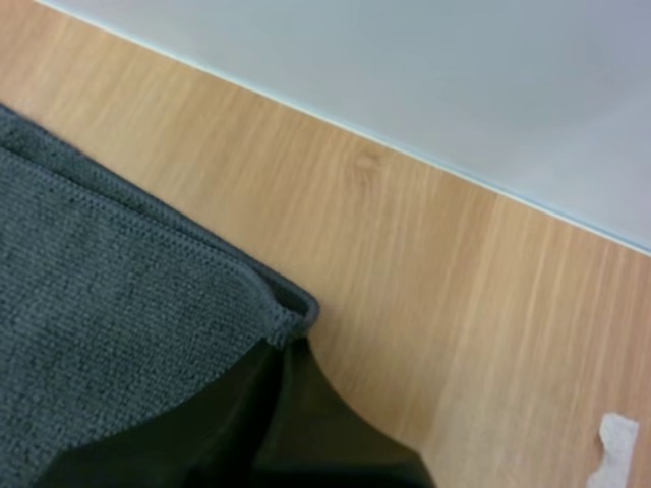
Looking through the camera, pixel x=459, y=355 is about 12.9 centimetres away.
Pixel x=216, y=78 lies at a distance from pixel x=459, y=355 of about 13.3 centimetres.
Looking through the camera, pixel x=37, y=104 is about 14.4 centimetres away.
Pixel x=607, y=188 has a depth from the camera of 13.1 centimetres.
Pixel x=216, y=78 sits 14.8 centimetres from the camera.
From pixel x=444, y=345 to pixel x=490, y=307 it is 2.1 centimetres.
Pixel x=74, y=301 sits 12.0 centimetres from the camera.
